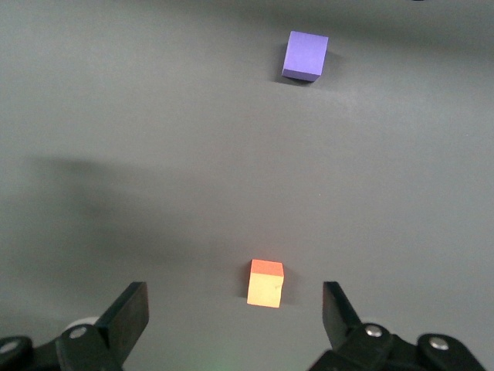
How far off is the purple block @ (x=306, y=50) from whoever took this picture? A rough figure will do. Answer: About 47 centimetres.
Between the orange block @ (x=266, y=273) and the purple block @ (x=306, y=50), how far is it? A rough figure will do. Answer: About 38 centimetres.
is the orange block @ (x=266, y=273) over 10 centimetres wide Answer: No.
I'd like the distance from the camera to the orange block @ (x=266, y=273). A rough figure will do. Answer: About 54 centimetres.
